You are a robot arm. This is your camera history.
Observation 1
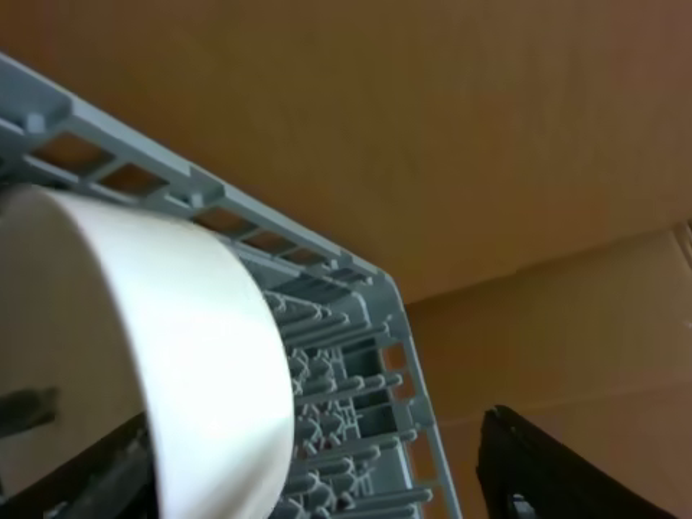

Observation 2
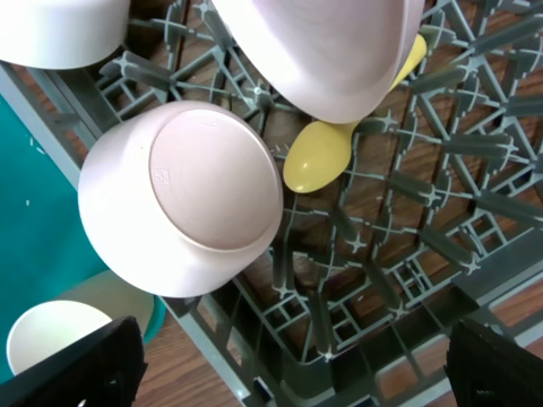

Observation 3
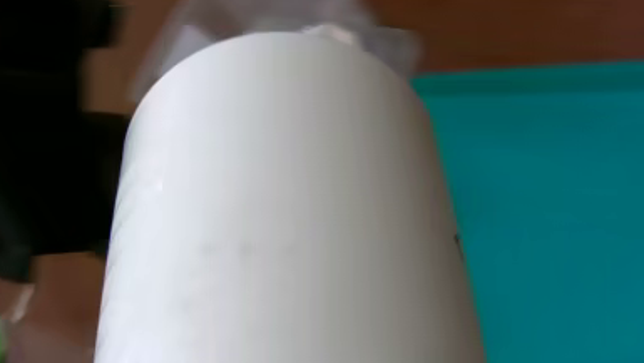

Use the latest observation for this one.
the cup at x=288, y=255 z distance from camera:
7.4 cm.
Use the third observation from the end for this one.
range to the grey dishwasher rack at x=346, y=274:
44.7 cm.
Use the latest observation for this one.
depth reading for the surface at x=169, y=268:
7.6 cm.
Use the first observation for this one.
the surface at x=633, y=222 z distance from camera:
55.3 cm.
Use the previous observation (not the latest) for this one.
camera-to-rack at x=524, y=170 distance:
28.7 cm.
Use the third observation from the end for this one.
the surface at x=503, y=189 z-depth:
42.8 cm.
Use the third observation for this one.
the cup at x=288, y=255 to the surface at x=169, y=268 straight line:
1.8 cm.
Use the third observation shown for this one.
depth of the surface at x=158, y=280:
7.6 cm.
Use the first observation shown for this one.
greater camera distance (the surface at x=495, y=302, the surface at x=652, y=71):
The surface at x=495, y=302.
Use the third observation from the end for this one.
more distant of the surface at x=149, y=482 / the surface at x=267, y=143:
The surface at x=267, y=143.
